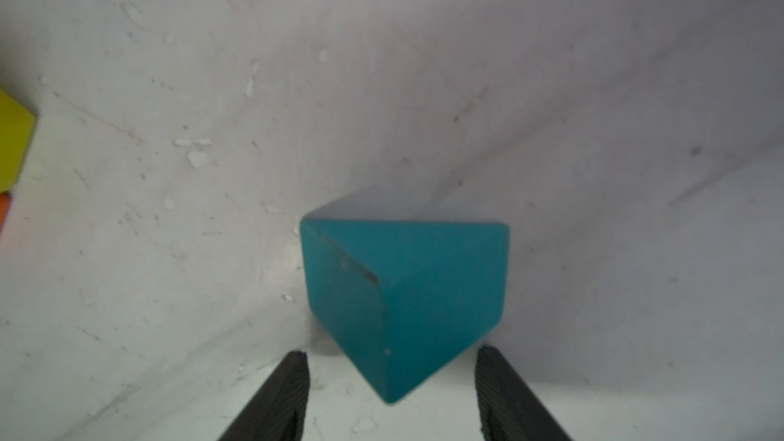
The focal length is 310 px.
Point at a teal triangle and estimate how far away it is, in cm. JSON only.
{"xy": [406, 293], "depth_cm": 6.3}
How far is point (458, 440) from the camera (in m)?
0.108
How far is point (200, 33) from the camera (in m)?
0.078
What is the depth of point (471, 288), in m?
0.077
